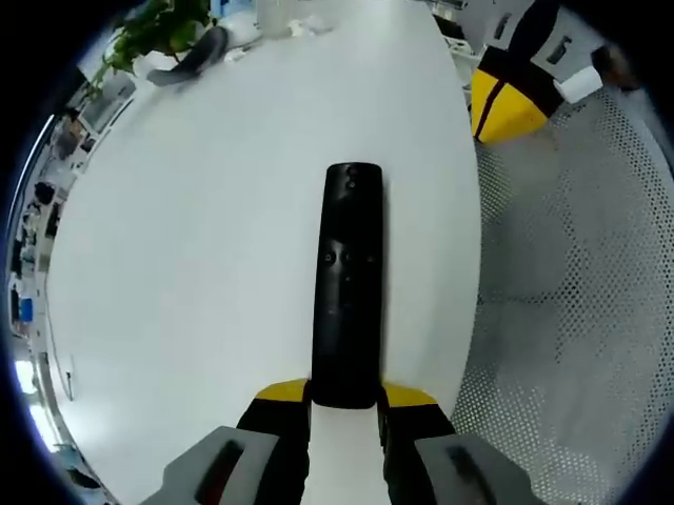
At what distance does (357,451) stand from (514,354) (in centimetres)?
12.9

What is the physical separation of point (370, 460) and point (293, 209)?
0.593 ft

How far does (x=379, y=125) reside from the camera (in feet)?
0.518

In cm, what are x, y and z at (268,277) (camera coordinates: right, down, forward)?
(-5.2, 0.4, 13.7)

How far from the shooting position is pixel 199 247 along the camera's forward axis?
14.4cm

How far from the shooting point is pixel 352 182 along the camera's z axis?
0.383ft

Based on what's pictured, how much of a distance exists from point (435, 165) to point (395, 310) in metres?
0.113

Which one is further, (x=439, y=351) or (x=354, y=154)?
(x=354, y=154)

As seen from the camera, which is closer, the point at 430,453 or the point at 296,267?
the point at 430,453

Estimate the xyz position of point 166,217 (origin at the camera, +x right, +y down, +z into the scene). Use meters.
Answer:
(-0.170, -0.050, 0.152)

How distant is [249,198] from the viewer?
0.149 m

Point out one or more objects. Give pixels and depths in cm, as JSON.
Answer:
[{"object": "bench", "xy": [190, 242], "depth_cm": 14.5}]

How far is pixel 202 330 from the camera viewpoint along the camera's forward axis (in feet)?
0.431

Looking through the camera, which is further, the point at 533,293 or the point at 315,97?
the point at 315,97

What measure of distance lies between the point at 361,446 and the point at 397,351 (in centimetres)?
7.1

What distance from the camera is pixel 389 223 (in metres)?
0.140

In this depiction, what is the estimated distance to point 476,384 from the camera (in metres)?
0.119

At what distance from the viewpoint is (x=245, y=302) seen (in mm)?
134
